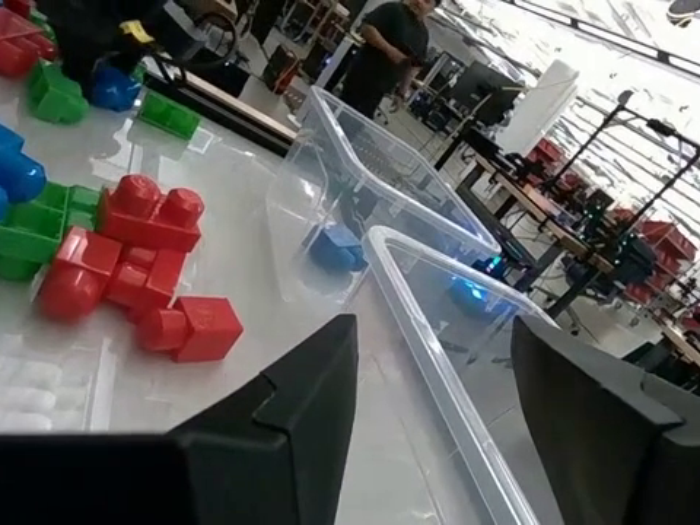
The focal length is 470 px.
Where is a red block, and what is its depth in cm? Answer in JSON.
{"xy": [149, 219], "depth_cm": 32.6}
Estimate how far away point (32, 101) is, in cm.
43.0
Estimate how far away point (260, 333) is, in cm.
38.7
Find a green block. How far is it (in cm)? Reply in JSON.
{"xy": [162, 111], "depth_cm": 56.3}
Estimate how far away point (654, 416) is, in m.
0.060
